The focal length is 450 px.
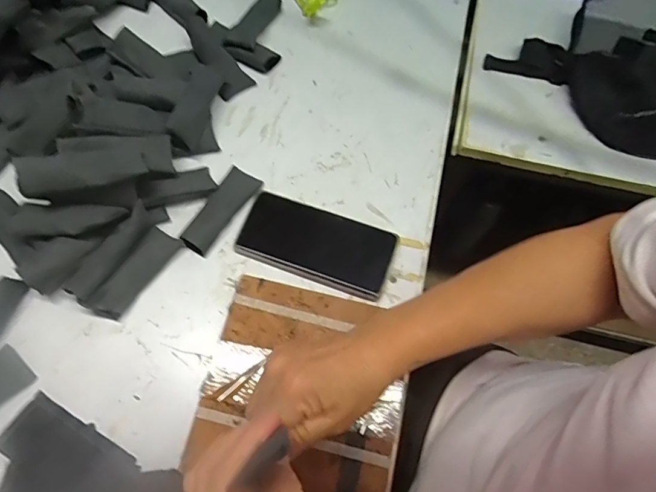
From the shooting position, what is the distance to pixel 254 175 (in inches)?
20.17

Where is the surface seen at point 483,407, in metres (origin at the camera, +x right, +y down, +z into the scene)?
(0.139, 0.144, 0.408)

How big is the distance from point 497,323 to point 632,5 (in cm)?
47.1

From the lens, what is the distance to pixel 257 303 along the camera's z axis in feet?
1.46

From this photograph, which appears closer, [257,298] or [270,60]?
[257,298]

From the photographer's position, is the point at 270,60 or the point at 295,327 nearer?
the point at 295,327

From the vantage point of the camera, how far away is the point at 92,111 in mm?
426

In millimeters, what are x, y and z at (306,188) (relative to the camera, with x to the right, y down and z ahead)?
(-24, -65, 512)

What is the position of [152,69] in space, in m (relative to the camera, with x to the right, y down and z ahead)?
(-0.205, -0.207, 0.528)

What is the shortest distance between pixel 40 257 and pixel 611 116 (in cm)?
63.0

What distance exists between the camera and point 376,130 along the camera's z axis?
1.770 feet

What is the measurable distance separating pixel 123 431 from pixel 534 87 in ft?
1.94

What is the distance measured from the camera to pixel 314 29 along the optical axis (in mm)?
602

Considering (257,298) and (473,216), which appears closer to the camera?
(257,298)

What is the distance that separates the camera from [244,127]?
54.0 cm

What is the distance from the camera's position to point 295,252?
1.545 feet

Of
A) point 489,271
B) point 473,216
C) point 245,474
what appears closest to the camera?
point 245,474

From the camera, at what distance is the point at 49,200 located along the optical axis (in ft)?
1.47

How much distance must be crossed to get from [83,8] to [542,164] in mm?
573

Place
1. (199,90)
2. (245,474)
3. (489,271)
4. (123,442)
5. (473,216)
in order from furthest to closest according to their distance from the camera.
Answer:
1. (473,216)
2. (199,90)
3. (123,442)
4. (489,271)
5. (245,474)

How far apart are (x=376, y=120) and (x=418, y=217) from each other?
0.429 ft

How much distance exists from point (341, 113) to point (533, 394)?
1.198ft

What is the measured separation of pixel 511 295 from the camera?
0.33 meters
